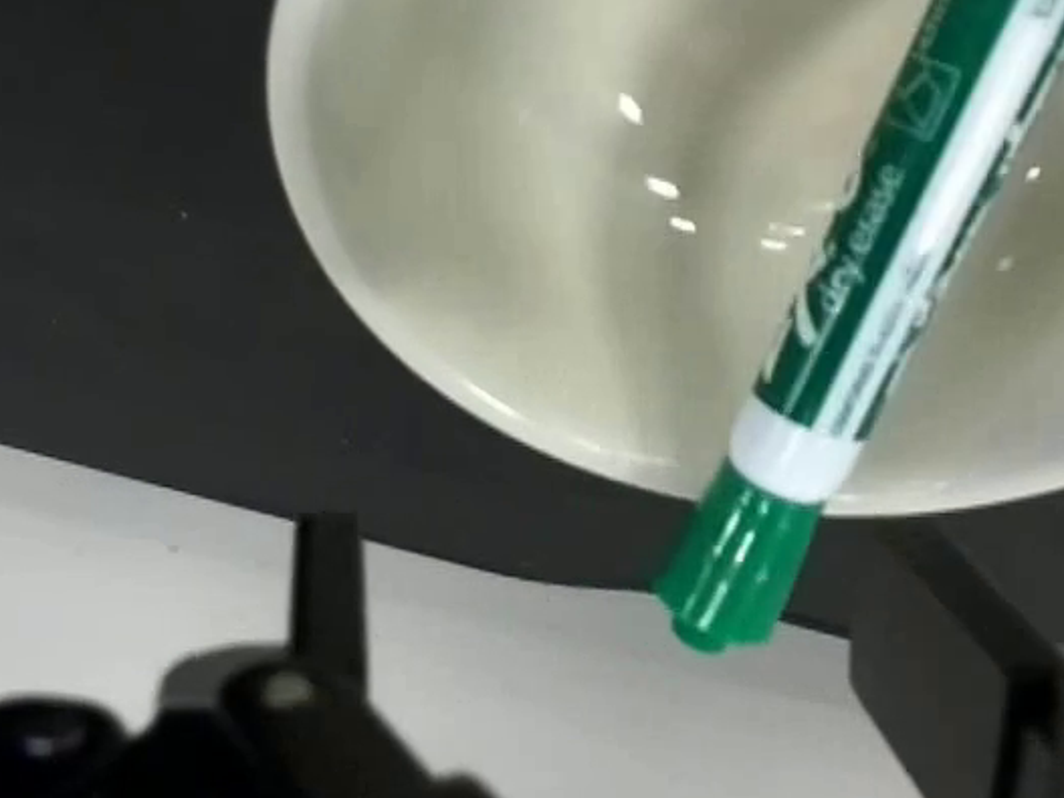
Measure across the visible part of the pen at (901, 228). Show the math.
Real size ≈ 1.5 cm
Edge pixels: (847, 201), (957, 256)
Size in pixels = sqrt((957 - 847)^2 + (256 - 201)^2) = 123 px
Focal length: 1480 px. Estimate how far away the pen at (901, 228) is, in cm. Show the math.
Distance from the camera = focal length * real size / size in pixels = 1480 * 1.5 / 123 = 18.0 cm
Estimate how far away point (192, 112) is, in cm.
27.0
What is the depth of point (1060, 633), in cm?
32.7
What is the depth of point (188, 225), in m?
0.294
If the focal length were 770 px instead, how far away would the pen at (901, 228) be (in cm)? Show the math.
Distance from the camera = focal length * real size / size in pixels = 770 * 1.5 / 123 = 9.4 cm
